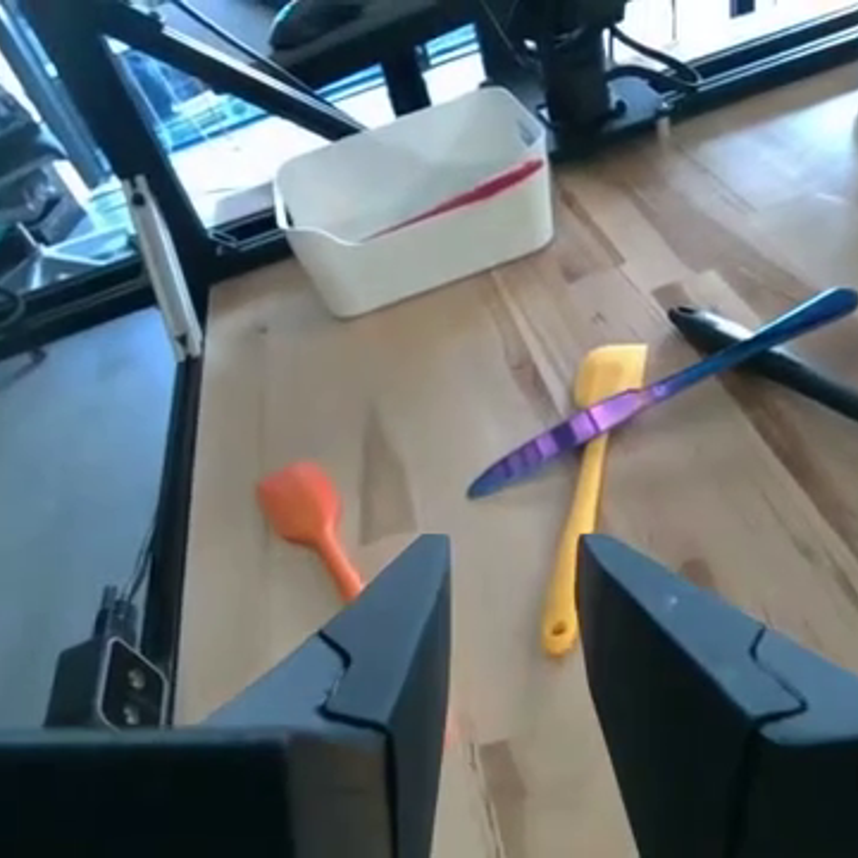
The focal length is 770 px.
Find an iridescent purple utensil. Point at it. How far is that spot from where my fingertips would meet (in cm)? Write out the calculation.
Where the fingertips would meet: at (525, 559), depth: about 10.9 cm
Iridescent purple utensil: at (830, 306), depth: about 40.5 cm
Ahead = object depth - fingertip depth = 40.5 - 10.9 = 29.6 cm
Right of the fingertips: about 19.0 cm
Down from the fingertips: about -8.3 cm
Distance = sqrt(ahead^2 + right^2 + down^2) = sqrt(29.6^2 + 19.0^2 + (-8.3)^2) = 36.1 cm
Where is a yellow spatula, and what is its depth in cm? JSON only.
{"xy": [613, 368], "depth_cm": 44.7}
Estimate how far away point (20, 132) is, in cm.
231.7
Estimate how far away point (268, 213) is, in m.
0.698
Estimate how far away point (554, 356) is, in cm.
48.2
